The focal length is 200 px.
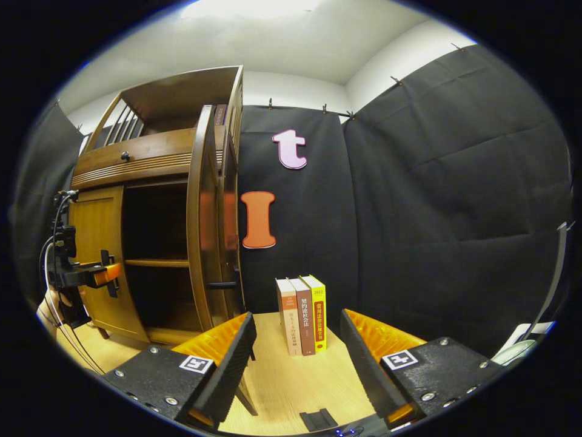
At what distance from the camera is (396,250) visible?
0.858m

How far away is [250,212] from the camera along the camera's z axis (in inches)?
39.67

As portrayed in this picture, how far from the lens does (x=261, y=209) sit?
3.360ft

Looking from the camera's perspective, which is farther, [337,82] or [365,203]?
[337,82]

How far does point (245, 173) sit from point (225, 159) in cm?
58.5

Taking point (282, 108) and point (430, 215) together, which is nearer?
point (430, 215)

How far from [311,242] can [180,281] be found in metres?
0.731

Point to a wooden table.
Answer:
(293,382)

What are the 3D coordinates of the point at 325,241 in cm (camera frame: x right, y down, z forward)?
(19.7, 14.9, 107.3)

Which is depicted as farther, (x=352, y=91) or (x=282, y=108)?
(x=352, y=91)

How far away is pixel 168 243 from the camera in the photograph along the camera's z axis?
777 millimetres

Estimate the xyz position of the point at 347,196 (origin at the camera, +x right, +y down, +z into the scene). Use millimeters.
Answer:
(344, -153, 1135)

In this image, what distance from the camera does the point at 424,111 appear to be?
63.5 cm

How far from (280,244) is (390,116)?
1057mm

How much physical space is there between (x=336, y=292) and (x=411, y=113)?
1.202 meters

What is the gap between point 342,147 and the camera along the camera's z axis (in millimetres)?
1197

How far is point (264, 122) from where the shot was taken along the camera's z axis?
1.125 m

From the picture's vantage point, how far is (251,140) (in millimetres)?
1071
